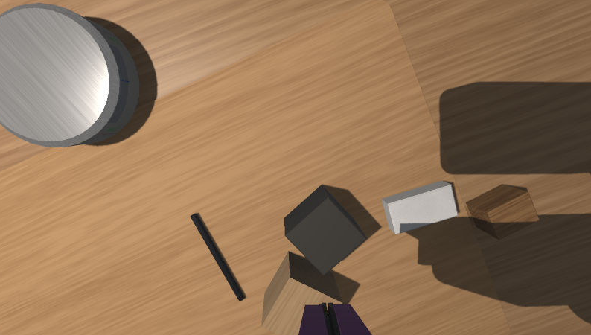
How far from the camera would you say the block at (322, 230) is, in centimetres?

20.1 cm

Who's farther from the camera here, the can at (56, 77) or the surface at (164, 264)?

The surface at (164, 264)

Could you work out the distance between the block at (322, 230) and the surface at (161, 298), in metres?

0.146 m

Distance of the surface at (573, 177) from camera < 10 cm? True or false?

False

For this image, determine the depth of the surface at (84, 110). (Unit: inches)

7.3 in

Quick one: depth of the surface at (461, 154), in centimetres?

23.8 cm

